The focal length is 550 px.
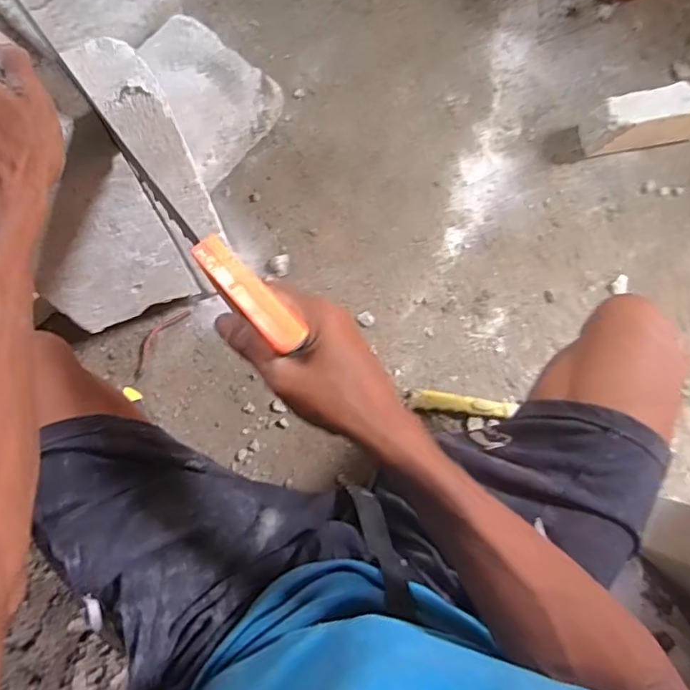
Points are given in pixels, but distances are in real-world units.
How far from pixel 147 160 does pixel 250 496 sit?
1.114 feet

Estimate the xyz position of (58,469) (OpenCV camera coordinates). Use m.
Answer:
(-0.251, 0.107, 0.480)

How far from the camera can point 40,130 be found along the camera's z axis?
0.37m

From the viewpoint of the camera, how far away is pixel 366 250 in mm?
815

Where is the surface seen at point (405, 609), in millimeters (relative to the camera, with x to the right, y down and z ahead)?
(46, 204, 456)

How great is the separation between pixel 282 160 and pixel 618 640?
703 millimetres

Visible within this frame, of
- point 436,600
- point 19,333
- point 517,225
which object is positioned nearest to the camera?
point 19,333

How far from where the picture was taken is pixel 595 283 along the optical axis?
837 mm

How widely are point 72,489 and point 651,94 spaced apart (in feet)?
2.90

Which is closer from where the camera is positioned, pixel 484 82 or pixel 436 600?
pixel 436 600

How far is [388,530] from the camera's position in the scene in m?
0.56

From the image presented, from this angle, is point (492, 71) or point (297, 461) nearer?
point (297, 461)

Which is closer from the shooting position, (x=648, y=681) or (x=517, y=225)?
(x=648, y=681)

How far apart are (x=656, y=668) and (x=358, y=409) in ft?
0.78

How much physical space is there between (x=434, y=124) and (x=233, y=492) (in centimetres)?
62.3

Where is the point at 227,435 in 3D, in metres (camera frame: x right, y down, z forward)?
(-0.166, 0.123, 0.775)

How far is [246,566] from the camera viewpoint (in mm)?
508

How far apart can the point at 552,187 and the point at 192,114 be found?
1.795 ft

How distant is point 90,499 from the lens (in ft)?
1.56

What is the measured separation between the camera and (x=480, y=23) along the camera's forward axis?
0.88 metres

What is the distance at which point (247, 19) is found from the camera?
0.84m

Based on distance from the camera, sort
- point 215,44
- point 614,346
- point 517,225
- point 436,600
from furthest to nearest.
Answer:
point 517,225 → point 215,44 → point 614,346 → point 436,600

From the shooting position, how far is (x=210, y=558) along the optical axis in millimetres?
500
